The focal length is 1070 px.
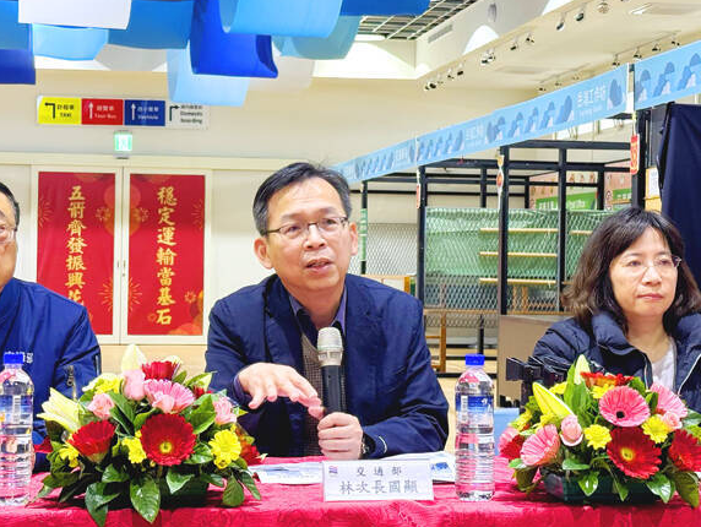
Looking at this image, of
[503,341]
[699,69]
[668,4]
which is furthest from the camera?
[668,4]

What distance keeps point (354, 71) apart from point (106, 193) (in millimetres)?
3810

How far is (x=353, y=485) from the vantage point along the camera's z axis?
1778mm

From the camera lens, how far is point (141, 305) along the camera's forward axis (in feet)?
48.6

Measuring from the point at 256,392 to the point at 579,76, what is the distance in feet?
38.7

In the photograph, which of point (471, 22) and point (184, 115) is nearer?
point (471, 22)

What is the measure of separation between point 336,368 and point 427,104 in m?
13.3

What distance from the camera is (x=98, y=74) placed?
14.2 meters

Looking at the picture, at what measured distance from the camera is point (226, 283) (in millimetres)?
15021

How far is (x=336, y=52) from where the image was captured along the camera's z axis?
631 cm

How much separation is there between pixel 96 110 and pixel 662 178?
10.3 m

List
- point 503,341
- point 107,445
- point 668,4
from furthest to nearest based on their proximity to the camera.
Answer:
point 668,4, point 503,341, point 107,445

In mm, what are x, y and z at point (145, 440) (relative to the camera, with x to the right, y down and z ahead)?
(-327, 282, 1680)

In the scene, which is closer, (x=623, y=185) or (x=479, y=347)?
(x=479, y=347)

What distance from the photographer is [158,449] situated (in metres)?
1.68

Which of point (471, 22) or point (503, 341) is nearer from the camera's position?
point (503, 341)

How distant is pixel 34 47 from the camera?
235 inches

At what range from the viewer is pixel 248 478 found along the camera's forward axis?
69.9 inches

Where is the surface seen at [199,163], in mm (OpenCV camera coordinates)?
(-2087, -1377, 14684)

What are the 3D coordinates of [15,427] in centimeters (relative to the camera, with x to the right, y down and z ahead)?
(-58, 28, 181)

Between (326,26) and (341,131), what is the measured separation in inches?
385

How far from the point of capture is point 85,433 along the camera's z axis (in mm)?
1673

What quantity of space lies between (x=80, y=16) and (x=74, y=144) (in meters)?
10.4
